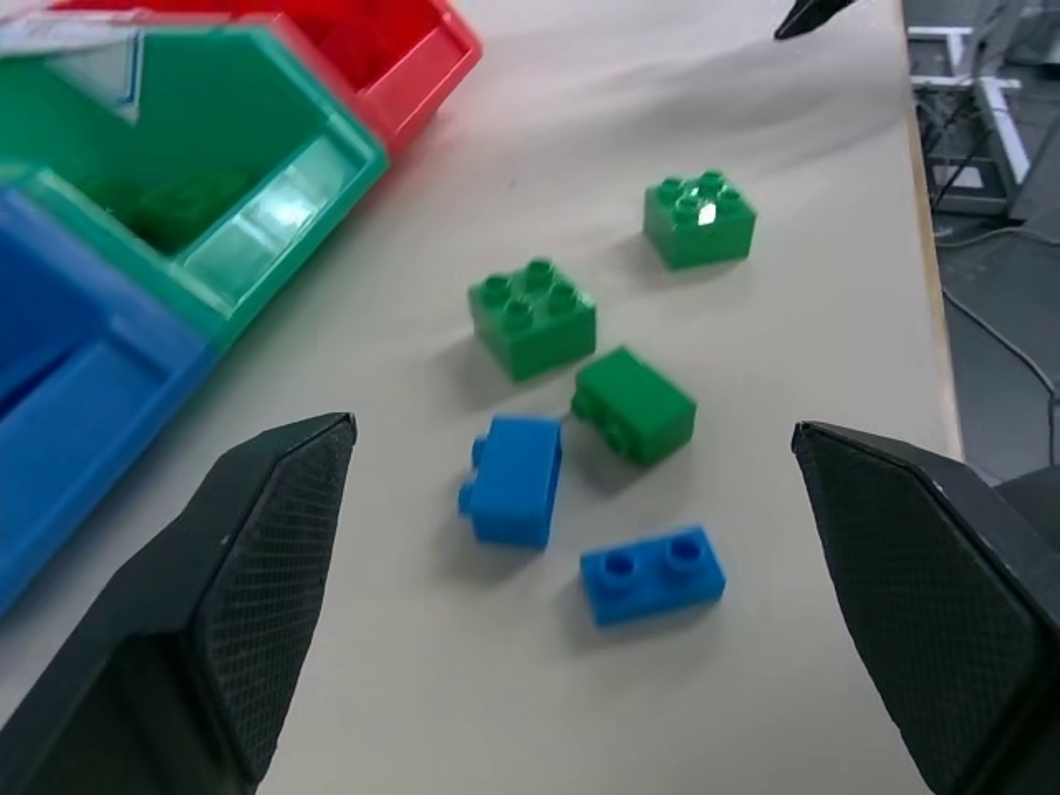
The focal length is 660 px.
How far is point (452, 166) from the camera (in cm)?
32.0
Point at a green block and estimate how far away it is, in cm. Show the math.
Pixel: (532, 315)
Edge pixels: (479, 338), (587, 296)
Apparent size = sqrt((587 - 479)^2 + (338 - 296)^2) = 116 px
Physical size ≈ 3.9 cm
Distance from the camera = focal length * physical size / apparent size = 660 * 3.9 / 116 = 22.2 cm
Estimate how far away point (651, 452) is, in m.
0.19
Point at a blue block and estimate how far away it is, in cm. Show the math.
Pixel: (646, 578)
Edge pixels: (587, 592), (717, 560)
Apparent size = sqrt((717 - 587)^2 + (592 - 560)^2) = 134 px
Physical size ≈ 3.2 cm
Distance from the camera = focal length * physical size / apparent size = 660 * 3.2 / 134 = 15.8 cm
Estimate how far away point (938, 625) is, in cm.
6.8
